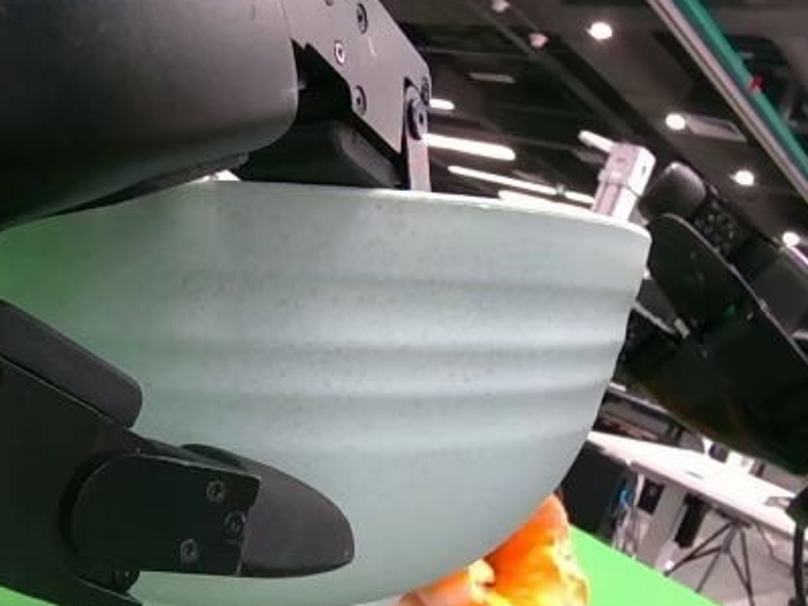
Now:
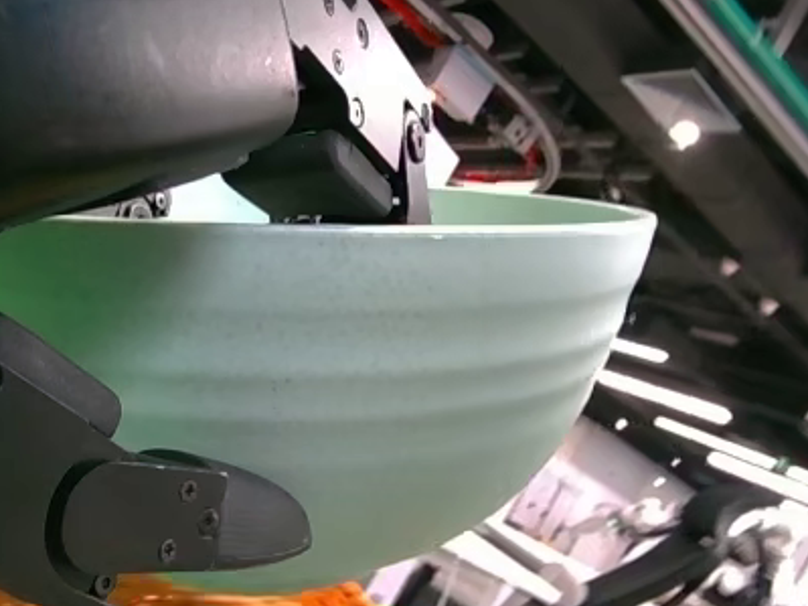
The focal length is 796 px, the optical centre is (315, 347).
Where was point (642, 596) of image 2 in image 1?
hidden
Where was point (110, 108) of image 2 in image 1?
on the gripper
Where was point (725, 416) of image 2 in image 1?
[510, 155]
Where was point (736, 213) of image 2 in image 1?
out of view
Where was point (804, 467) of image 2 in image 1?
[579, 189]
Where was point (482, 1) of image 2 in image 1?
out of view
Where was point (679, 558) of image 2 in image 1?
hidden
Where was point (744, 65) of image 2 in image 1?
out of view
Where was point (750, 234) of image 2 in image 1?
out of view
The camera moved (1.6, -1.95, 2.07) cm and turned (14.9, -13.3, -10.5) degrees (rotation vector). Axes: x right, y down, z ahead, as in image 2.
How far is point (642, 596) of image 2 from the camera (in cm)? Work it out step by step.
Same point in image 1: hidden, so can't triangulate
Estimated depth ≈ 185.4 cm
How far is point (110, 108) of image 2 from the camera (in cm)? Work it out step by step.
Same point in image 1: it moves with the camera, so can't triangulate
Estimated depth ≈ 8.2 cm
